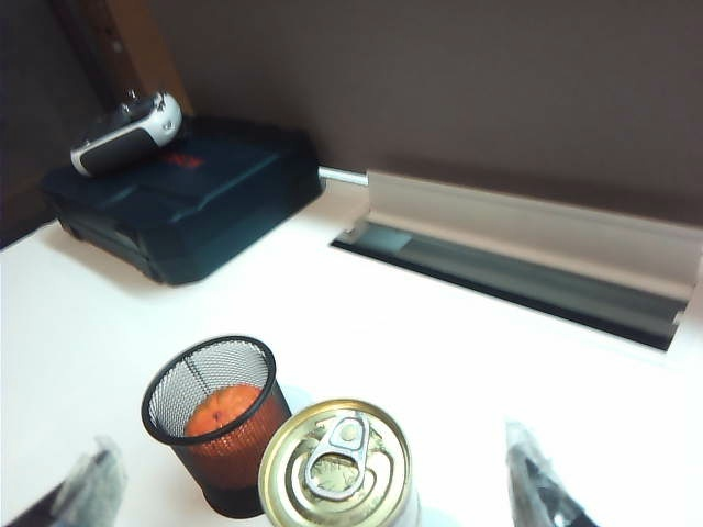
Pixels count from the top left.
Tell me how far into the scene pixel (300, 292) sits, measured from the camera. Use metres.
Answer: 0.554 m
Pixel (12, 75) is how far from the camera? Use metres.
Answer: 2.245 m
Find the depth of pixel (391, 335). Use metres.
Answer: 0.472 m
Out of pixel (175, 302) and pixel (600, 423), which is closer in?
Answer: pixel (600, 423)
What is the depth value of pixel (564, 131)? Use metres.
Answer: 0.473 m
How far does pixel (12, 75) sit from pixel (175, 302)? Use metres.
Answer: 2.305 m
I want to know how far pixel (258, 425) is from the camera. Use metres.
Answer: 0.323 m
